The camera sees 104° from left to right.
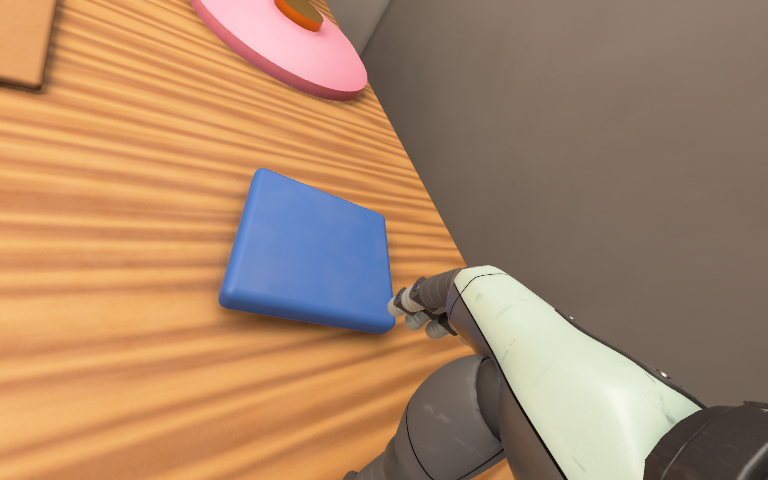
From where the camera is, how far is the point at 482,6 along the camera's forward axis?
1.228 metres

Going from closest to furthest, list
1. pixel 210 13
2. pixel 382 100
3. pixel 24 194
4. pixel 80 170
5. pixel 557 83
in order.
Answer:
pixel 24 194 → pixel 80 170 → pixel 210 13 → pixel 557 83 → pixel 382 100

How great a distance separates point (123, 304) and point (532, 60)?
130.8 cm

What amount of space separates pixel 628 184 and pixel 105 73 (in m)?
1.152

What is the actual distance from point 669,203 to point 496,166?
52.7 centimetres

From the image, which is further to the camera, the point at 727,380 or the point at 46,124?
the point at 727,380

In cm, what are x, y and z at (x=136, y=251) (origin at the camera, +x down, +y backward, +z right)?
(1.0, -27.3, -22.3)

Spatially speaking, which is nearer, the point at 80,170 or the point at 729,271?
the point at 80,170

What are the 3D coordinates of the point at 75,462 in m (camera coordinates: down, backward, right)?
(0.139, -0.189, -0.192)

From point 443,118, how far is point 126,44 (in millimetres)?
1183

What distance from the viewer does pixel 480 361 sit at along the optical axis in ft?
0.307

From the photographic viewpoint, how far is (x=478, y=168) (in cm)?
123.7

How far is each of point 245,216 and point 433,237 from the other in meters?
0.339

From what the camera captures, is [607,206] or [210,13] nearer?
[210,13]

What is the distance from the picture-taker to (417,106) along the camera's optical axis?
149.5 cm

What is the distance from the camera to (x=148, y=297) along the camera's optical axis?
0.849 feet

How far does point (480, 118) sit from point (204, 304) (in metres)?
1.233

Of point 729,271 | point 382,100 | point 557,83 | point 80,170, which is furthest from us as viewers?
point 382,100

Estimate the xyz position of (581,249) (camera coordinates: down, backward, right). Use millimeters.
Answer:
(30, -959, 624)

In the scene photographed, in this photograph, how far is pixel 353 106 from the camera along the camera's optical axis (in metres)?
0.675

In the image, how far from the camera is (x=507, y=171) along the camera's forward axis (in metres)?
1.144

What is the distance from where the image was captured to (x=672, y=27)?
80.3cm

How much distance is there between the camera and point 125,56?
39.1 cm
